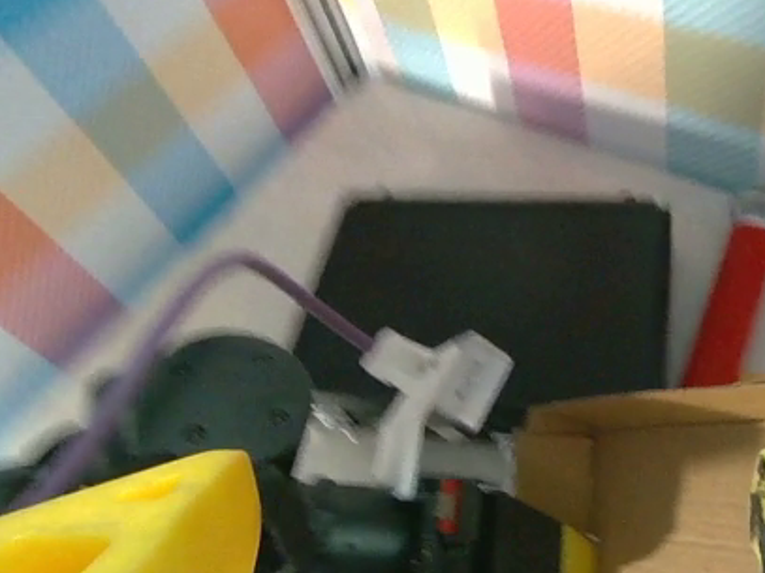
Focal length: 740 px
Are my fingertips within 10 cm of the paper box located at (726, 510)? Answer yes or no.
no

